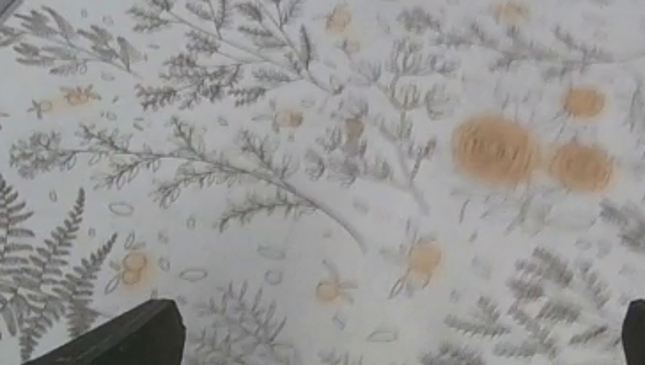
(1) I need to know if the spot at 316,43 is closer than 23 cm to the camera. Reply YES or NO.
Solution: NO
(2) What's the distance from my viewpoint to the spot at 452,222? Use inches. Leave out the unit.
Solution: 12.7
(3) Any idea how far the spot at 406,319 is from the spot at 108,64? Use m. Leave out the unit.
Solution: 0.189
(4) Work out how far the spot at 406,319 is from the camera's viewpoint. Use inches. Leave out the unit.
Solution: 11.8
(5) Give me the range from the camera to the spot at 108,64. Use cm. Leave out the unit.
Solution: 37.7
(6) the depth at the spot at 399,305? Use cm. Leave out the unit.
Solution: 30.3
